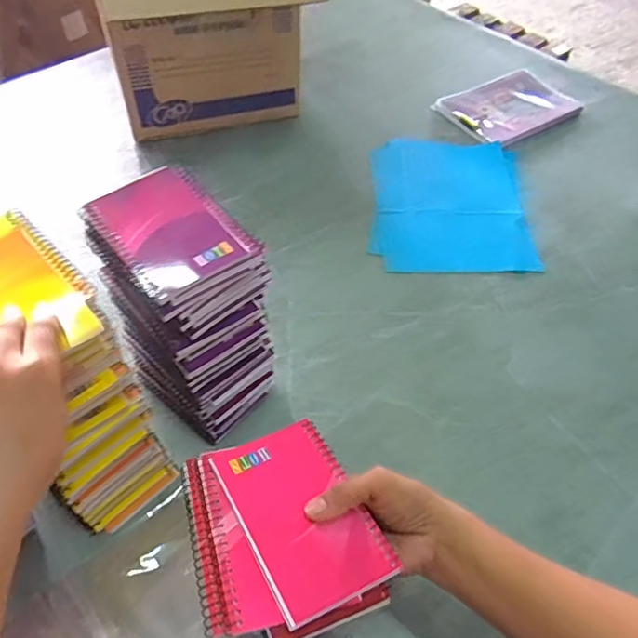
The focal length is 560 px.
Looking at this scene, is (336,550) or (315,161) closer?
(336,550)

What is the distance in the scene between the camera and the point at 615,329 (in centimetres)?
70.3

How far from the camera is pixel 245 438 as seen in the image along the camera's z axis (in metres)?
0.59

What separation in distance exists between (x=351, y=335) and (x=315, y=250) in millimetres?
151

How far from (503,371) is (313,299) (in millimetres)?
246

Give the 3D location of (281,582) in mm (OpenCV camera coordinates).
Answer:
(-23, 162, 342)

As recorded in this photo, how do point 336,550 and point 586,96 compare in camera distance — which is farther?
point 586,96

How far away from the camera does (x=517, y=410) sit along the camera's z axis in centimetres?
63.6

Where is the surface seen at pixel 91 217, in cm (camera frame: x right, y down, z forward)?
(-18.5, -8.3, 45.4)

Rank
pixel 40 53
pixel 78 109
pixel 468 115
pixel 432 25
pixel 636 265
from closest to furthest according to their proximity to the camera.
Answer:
pixel 636 265 → pixel 468 115 → pixel 78 109 → pixel 432 25 → pixel 40 53

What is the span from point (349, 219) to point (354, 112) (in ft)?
1.06

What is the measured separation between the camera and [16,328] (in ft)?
1.12

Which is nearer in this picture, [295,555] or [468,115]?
[295,555]

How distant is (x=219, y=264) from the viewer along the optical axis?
424mm

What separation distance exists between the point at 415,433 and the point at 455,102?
2.075 ft

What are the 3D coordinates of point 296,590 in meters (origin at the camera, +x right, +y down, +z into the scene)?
(-0.014, 0.165, 0.340)

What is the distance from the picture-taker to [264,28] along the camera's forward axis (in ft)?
2.72

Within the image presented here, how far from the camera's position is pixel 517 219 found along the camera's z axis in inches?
32.45

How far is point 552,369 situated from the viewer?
0.67m

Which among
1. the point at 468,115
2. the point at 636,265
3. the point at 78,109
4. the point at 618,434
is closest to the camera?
the point at 618,434

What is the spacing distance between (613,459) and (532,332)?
0.17m

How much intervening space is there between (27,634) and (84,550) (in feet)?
0.29

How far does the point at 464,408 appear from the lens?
637 mm
